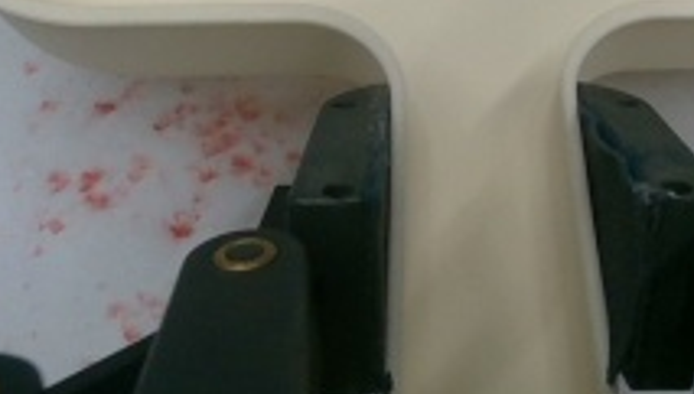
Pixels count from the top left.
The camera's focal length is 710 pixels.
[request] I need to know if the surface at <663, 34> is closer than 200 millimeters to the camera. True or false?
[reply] true
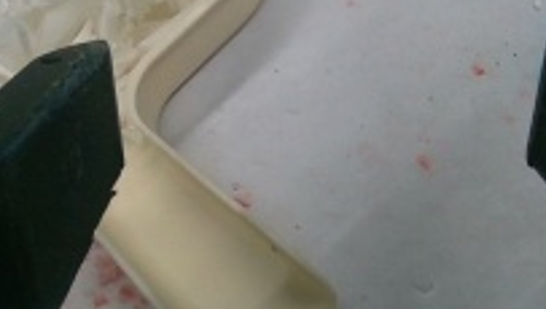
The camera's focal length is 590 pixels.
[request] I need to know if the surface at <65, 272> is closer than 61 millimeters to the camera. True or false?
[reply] false
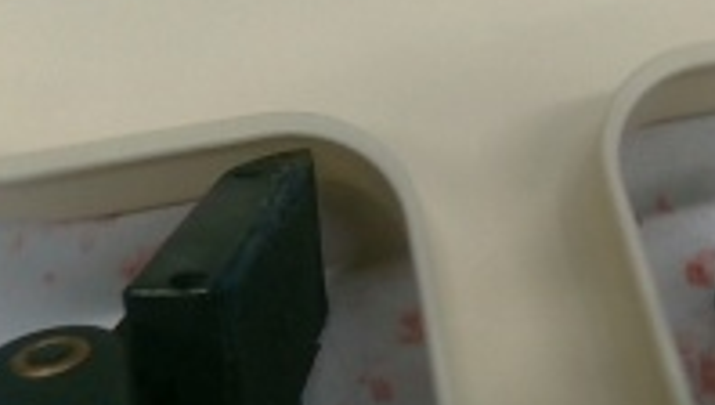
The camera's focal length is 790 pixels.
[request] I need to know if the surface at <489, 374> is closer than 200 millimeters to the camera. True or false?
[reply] true
